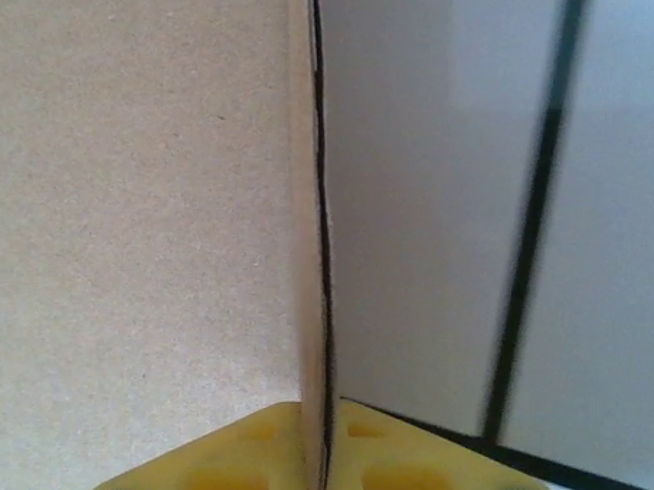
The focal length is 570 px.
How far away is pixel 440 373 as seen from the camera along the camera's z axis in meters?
0.10

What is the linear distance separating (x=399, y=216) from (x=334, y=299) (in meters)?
0.02

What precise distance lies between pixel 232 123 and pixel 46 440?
0.302 feet

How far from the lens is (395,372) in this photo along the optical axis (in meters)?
0.10

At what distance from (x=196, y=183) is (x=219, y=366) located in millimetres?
38

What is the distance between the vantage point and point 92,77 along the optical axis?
12.0 centimetres

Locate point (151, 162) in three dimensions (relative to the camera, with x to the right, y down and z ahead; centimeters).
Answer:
(-3.7, -1.7, 11.8)

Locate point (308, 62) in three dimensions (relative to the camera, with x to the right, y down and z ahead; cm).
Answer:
(-0.3, -3.3, 10.2)

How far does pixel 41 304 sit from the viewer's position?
0.438 ft

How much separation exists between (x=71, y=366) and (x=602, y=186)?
11.8cm

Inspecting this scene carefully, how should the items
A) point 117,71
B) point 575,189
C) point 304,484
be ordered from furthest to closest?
point 117,71
point 575,189
point 304,484

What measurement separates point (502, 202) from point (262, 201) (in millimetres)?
44

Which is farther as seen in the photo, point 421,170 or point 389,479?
point 421,170

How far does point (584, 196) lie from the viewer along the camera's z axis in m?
0.09

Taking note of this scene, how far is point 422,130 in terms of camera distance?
0.10 metres

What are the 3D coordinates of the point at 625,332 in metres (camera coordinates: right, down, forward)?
(0.047, 0.014, 0.091)

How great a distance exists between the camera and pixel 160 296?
12.1cm

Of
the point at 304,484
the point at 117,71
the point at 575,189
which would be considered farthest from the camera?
the point at 117,71

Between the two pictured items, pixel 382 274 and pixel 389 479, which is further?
pixel 382 274

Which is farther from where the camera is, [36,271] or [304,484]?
[36,271]

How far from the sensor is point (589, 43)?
8.8 centimetres

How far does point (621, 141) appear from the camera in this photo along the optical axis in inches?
3.47

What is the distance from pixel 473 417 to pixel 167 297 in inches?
2.56
